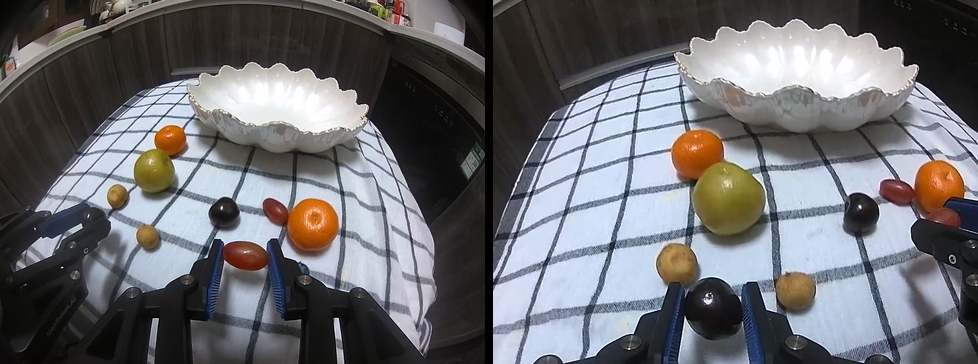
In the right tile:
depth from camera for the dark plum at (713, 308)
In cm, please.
Roughly 11.2 centimetres from the viewpoint.
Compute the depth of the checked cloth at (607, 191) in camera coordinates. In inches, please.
Somewhere near 9.6 inches.
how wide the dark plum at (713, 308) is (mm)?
25 millimetres wide.
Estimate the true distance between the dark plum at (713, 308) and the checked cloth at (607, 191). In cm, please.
roughly 17.4 centimetres
